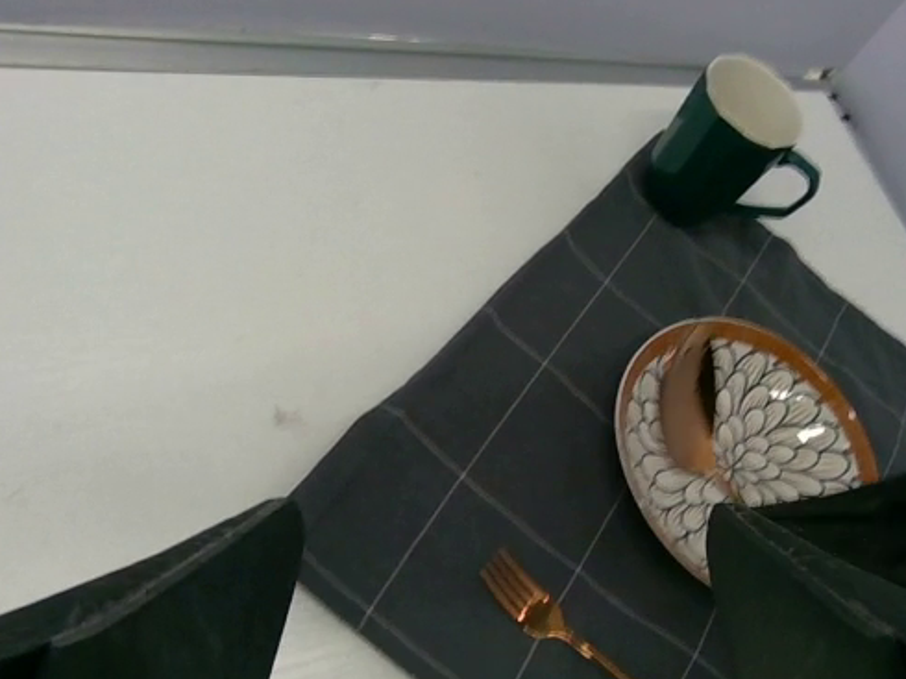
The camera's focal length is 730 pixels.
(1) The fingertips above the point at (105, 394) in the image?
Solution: no
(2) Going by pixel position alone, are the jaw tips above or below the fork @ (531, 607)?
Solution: above
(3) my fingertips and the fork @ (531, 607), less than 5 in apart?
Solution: no
